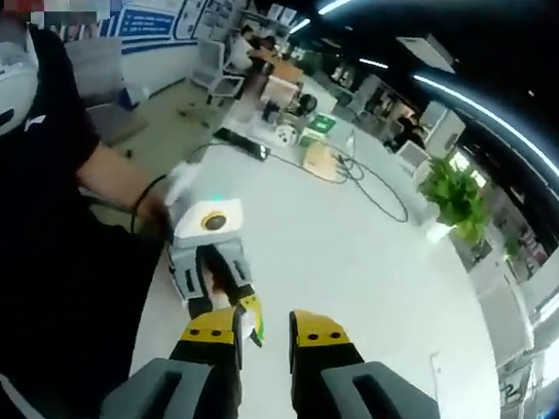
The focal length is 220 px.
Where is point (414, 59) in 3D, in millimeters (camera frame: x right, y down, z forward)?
(2749, -3017, 2966)

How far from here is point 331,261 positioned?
1.391 feet

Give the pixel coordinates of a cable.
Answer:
[372, 185]

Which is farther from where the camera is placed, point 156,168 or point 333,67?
point 333,67

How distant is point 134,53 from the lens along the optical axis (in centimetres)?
139.5

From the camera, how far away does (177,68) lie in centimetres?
256.7

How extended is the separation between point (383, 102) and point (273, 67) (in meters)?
5.05

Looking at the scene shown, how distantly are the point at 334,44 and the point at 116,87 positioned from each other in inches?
195.86

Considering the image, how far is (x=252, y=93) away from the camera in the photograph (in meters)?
0.66

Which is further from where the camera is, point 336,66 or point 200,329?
point 336,66

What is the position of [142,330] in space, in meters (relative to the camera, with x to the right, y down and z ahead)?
(-0.162, 0.144, 0.192)

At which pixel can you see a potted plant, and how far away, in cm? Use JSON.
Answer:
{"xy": [454, 195], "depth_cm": 58.7}

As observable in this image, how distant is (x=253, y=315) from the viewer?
0.669 ft

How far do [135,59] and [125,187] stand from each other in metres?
2.28

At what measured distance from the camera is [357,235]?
529 millimetres

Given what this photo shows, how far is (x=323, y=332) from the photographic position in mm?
85

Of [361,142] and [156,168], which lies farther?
[156,168]

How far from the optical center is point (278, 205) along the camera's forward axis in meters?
0.47

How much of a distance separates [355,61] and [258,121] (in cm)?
508.9
